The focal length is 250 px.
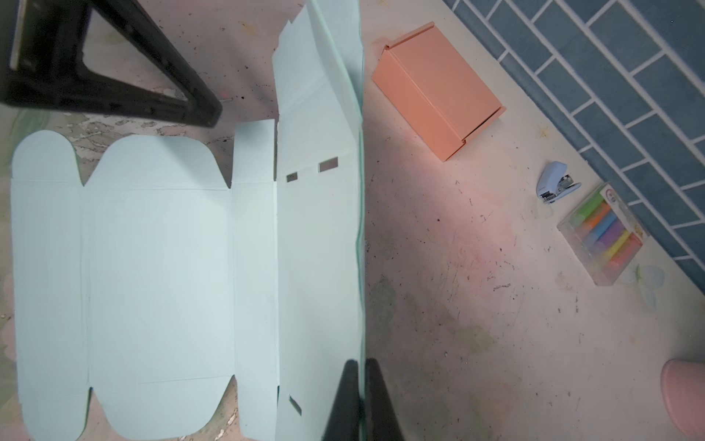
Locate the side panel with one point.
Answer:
[316, 248]

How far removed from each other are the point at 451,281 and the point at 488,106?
0.738 feet

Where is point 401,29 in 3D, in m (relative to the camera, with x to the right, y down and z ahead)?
(0.068, -0.295, 0.390)

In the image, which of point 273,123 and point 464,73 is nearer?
point 273,123

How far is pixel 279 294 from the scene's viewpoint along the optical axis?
0.585 feet

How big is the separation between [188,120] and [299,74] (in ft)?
0.223

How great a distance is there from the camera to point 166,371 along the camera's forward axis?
0.188 meters

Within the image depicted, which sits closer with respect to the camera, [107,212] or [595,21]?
[107,212]

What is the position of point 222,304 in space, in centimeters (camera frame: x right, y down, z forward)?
(-10.8, 5.5, 19.7)

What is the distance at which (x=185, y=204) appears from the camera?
0.202 m

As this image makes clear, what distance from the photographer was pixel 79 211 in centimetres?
19.0

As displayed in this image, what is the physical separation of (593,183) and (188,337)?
596 mm

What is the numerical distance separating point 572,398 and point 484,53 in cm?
50.0

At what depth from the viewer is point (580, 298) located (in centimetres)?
34.7

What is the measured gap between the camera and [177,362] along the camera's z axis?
7.45 inches

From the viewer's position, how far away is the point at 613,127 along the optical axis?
40.9 centimetres

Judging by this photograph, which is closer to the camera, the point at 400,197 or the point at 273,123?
the point at 273,123

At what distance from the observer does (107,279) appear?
0.610ft
